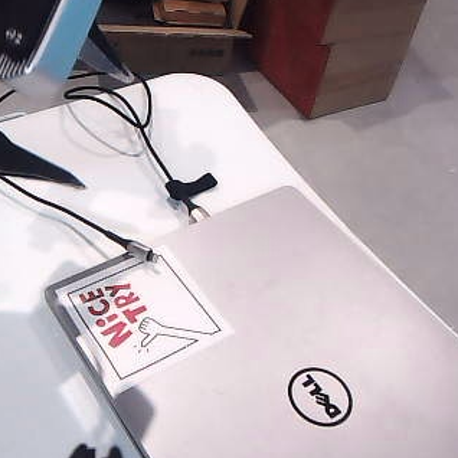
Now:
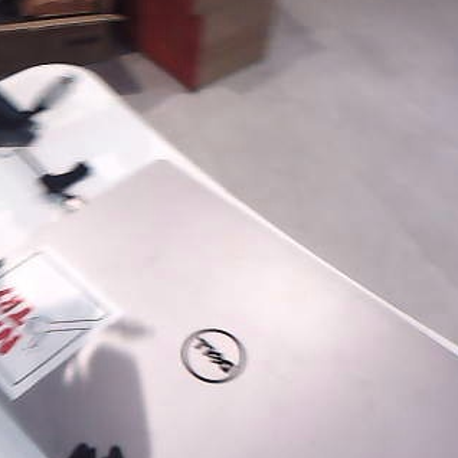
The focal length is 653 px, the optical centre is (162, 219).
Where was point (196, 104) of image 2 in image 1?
[309, 133]
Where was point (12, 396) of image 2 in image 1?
[117, 390]
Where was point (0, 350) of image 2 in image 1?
[112, 342]
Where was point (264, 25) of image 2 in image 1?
[393, 64]
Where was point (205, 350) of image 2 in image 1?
[312, 389]
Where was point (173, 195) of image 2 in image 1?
[298, 224]
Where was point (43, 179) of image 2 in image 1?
[170, 184]
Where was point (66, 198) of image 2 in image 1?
[192, 206]
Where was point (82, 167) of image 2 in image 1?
[210, 179]
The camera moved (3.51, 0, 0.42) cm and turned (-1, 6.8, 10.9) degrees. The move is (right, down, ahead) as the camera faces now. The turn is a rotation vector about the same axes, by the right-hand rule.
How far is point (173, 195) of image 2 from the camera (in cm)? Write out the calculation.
Same point in image 1: (298, 224)
Lens distortion: small
Corrected for the turn = (298, 224) rotated by (1, -6.8, -10.9) degrees = (217, 195)
Disparity in x = 217 - 173 = 44 px
Pixels from centre = 217 - 162 = 55 px
Depth = (focal length * move right - pixels from centre * move ahead) / disparity = (653 * 3.51 - 55 * 0.42) / 44 = (2292.03 - 23.1) / 44 = 2268.93 / 44 = 51.6 cm
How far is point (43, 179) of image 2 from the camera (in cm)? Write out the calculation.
Same point in image 1: (170, 184)
Lens distortion: small
Corrected for the turn = (170, 184) rotated by (1, -6.8, -10.9) degrees = (85, 179)
Disparity in x = 85 - 43 = 42 px
Pixels from centre = 85 - 162 = -77 px
Depth = (focal length * move right - pixels from centre * move ahead) / disparity = (653 * 3.51 - (-77) * 0.42) / 42 = (2292.03 - (-32.34)) / 42 = 2324.37 / 42 = 55.3 cm
